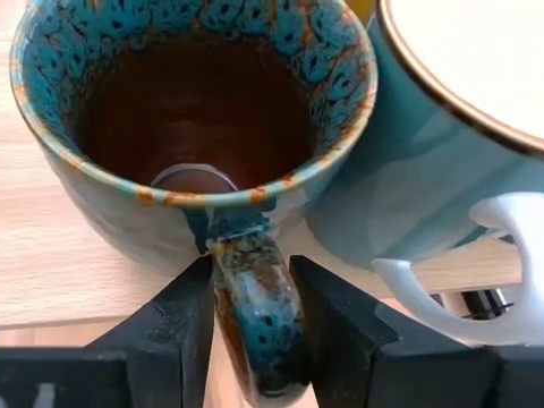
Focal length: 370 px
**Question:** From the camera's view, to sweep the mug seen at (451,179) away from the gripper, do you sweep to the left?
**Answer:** no

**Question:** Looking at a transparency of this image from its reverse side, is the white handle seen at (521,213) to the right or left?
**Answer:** left

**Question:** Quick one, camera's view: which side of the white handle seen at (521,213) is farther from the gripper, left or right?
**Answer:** right

